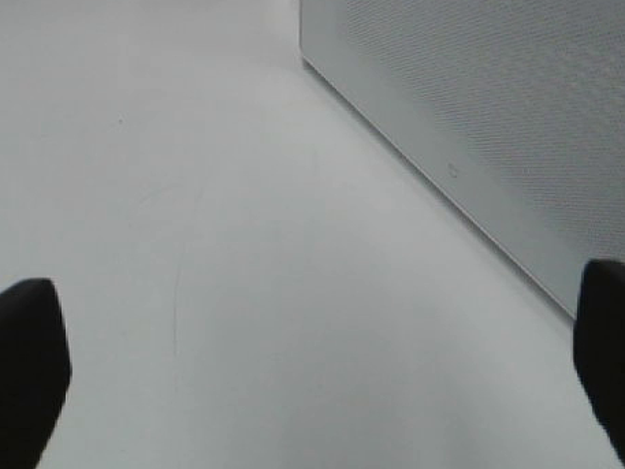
Q1. What's the distance from my viewpoint to the spot at pixel [130, 349], in inches? No need to be exact. Reply in plain English.
A1. It's roughly 16 inches from the lens.

Q2. How far is the spot at pixel [216, 126] from me, looking through this camera, in inches? No need to be exact. Reply in plain English.
A2. 20 inches from the camera.

Q3. depth of the spot at pixel [126, 178]
Give it in inches. No need to be exact. Reply in plain English.
A3. Somewhere near 18 inches.

Q4. Let me know the depth of the spot at pixel [570, 401]. Give it in inches. No need to be exact. Reply in plain English.
A4. I'd say 15 inches.

Q5. What depth would a depth sensor at the camera report for the spot at pixel [111, 37], in inches? No need to be exact. Reply in plain English.
A5. Roughly 22 inches.

Q6. Looking at this photo, what's the depth of the spot at pixel [441, 134], in inches? No need to be exact. Reply in plain English.
A6. It's 17 inches away.

